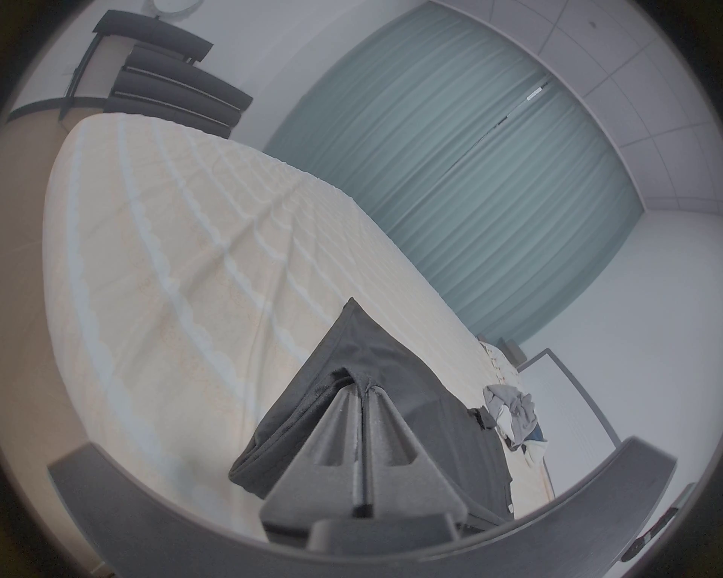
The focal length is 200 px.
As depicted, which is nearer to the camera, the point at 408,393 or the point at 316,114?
the point at 408,393

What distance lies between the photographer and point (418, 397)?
0.917 ft

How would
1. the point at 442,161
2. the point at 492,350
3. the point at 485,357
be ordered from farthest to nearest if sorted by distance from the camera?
the point at 442,161 > the point at 492,350 > the point at 485,357

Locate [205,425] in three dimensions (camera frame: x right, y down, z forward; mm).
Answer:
(-101, 89, 90)

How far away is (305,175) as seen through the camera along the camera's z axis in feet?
2.461

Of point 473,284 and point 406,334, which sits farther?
point 473,284

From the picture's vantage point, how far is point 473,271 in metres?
1.542

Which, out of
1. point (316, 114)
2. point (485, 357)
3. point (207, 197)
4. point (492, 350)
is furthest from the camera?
point (316, 114)

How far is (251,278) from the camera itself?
20.7 cm

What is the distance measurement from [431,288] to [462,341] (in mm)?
444

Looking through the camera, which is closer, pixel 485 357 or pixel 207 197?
pixel 207 197

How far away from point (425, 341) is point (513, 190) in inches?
65.01

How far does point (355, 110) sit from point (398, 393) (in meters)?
2.145

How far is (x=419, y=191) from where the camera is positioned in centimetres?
149.6

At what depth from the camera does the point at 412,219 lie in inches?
61.99

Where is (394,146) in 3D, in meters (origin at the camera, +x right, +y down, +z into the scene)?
(0.286, -1.226, 1.439)

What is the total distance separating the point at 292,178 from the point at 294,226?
0.344 meters

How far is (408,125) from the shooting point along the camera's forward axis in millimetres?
1351

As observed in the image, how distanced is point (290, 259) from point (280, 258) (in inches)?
0.88

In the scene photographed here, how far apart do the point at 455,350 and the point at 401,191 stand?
1370 millimetres

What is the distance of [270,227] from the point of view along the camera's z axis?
302mm

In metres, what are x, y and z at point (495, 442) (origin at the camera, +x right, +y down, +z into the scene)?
(0.343, 0.390, 0.354)

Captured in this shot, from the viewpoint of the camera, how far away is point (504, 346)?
1474 mm
